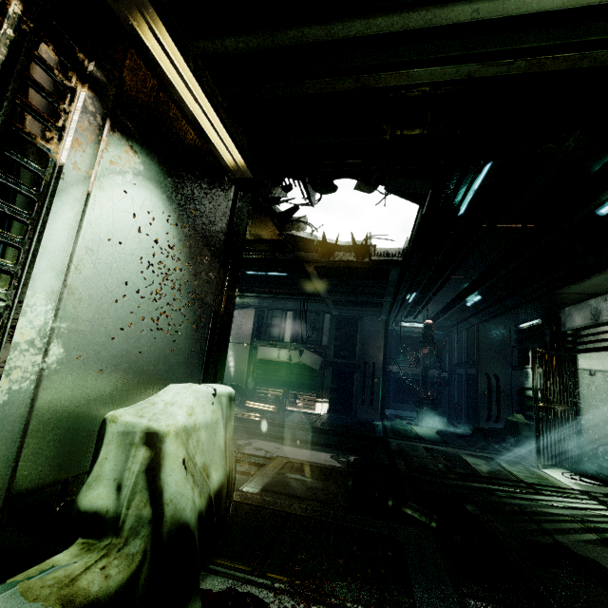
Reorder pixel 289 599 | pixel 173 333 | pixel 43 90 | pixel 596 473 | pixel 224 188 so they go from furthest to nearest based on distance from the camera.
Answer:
pixel 596 473, pixel 224 188, pixel 173 333, pixel 289 599, pixel 43 90

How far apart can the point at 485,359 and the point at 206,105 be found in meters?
13.3

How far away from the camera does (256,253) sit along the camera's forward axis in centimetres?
703

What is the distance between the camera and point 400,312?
45.7 feet

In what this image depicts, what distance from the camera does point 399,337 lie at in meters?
15.5

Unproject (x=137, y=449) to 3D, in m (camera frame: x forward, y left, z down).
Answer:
(1.54, 0.85, 0.74)

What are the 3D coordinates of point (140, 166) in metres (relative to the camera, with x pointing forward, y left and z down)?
(2.10, 1.13, -0.95)

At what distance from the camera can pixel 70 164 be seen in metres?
1.60

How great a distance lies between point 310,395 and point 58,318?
12.6 meters

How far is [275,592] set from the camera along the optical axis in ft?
5.27

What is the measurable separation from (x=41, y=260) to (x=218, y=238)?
5.90ft

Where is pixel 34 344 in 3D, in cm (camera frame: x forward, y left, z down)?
(148, 131, 20)

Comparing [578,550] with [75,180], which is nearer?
[75,180]

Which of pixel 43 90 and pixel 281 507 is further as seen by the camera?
pixel 281 507

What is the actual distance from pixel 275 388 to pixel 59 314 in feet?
41.5

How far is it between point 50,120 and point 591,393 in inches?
475

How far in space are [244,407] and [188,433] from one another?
11.2m

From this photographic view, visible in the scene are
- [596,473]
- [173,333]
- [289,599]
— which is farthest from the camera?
[596,473]

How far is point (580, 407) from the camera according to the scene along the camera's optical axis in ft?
27.7

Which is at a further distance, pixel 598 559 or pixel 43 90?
pixel 598 559

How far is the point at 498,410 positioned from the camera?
37.4 ft

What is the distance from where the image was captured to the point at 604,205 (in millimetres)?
4934

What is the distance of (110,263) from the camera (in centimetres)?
191
